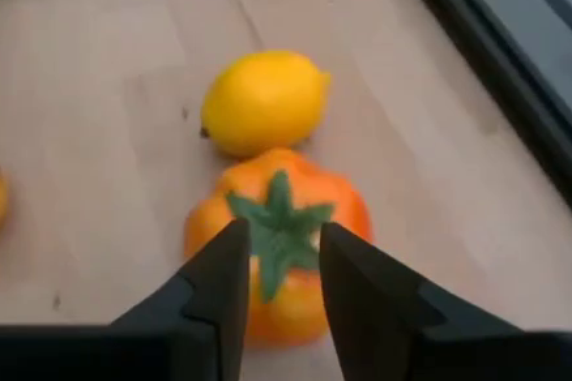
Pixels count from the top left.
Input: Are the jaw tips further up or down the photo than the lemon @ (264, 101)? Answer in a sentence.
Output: The jaw tips are further down in the photo.
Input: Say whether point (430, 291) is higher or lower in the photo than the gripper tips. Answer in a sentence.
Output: In the photo, point (430, 291) appears lower than the gripper tips.
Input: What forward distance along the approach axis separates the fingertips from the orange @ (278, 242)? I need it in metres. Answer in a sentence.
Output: Along where the gripper points, the separation between its tips and the orange @ (278, 242) is 0.037 metres.
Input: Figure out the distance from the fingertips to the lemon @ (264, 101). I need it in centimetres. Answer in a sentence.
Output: Right now, the lemon @ (264, 101) is 9.9 centimetres from the gripper tips.
